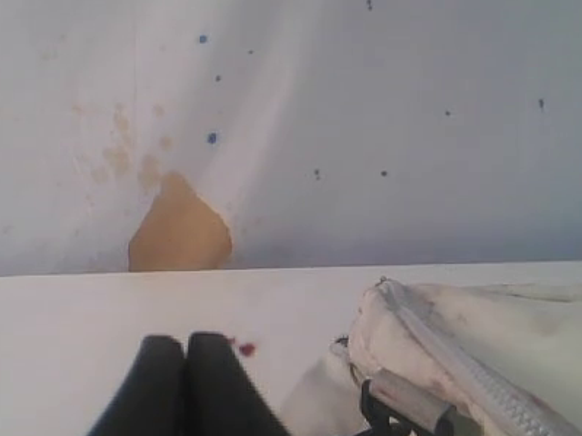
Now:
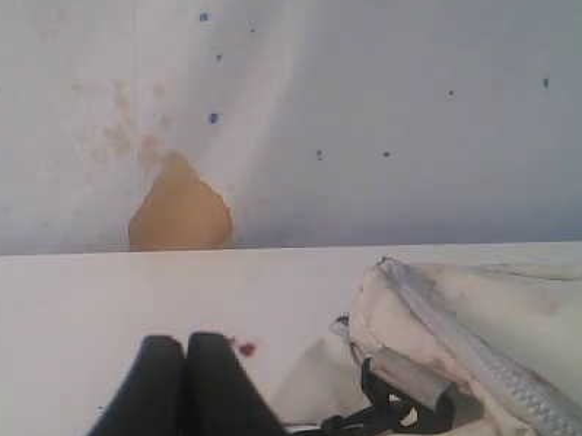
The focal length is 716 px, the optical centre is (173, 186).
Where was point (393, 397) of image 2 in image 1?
[392, 419]
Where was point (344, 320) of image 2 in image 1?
[344, 341]
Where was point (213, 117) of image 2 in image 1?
[212, 137]
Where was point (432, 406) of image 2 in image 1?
[431, 428]
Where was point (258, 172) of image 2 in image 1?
[257, 192]
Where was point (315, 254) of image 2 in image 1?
[315, 274]
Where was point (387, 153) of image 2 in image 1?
[384, 173]
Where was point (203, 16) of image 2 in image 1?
[202, 38]
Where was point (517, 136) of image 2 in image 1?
[514, 156]
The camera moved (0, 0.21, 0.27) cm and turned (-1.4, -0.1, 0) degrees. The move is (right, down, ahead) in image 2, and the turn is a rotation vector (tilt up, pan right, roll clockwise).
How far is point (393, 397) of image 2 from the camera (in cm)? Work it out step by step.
Same point in image 1: (392, 419)
Lens distortion: small
Without the rotation = (392, 419) rotated by (1.4, 0.1, 0) degrees = (392, 400)
Parallax in y = 400 - 397 = 3 px, too small to triangulate
Depth by eye ≈ 33.4 cm
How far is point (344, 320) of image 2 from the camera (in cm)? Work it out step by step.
Same point in image 1: (344, 341)
Lens distortion: small
Without the rotation = (344, 341) rotated by (1.4, 0.1, 0) degrees = (344, 323)
Parallax in y = 323 - 320 = 3 px, too small to triangulate
Depth by eye ≈ 57.5 cm
